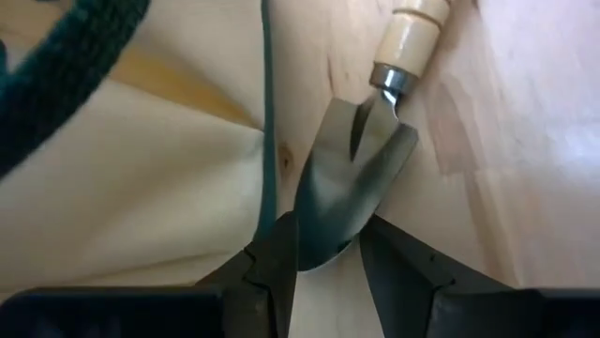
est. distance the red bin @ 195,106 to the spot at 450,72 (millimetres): Not found
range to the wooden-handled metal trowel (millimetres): 101
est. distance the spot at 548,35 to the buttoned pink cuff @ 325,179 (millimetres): No buttoned pink cuff in this image
